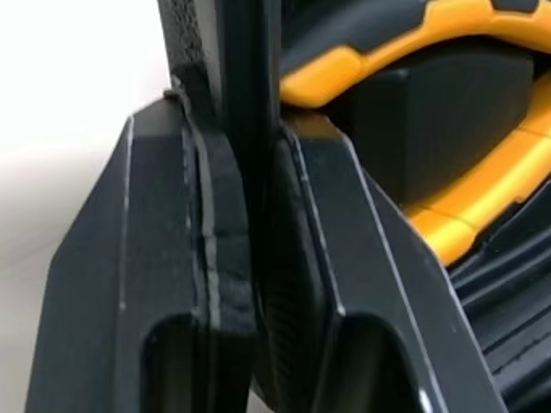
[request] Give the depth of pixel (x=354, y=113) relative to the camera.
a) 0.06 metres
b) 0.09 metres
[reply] b
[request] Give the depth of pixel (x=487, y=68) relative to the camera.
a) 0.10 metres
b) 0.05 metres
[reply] a
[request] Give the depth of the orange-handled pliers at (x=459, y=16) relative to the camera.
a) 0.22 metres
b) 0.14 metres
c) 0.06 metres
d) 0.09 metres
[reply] d
